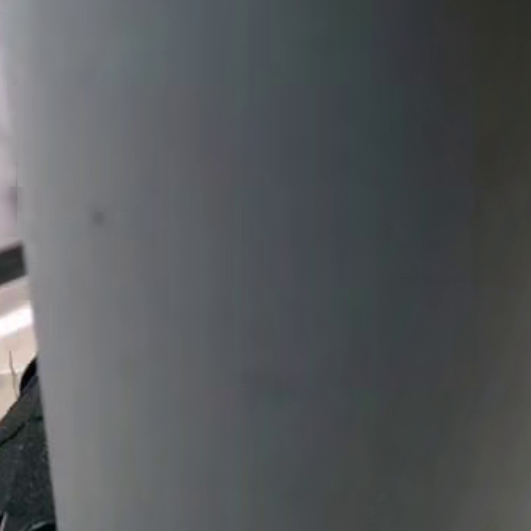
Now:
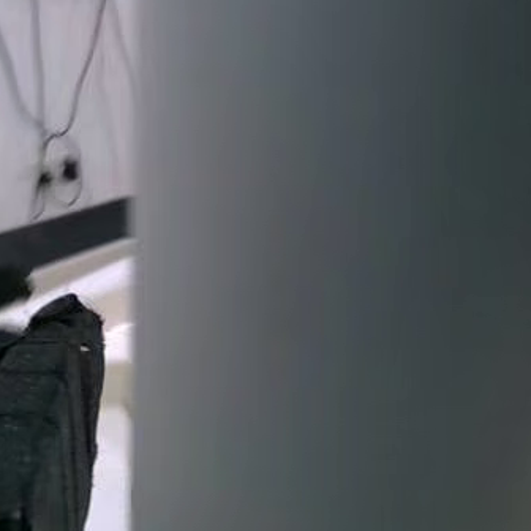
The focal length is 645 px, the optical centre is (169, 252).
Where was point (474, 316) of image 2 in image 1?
out of view
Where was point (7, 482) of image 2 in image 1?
on the gripper
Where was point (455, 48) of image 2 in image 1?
out of view
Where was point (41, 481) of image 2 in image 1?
on the gripper
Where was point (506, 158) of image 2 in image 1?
out of view
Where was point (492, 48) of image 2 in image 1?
out of view
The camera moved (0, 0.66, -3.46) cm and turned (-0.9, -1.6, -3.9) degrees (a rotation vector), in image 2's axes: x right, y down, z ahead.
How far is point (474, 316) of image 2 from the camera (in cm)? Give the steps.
Match in image 1: out of view, so can't triangulate
Depth by eye ≈ 4.5 cm
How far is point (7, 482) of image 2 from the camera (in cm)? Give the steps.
Match in image 1: it moves with the camera, so can't triangulate
Depth by eye ≈ 6.4 cm
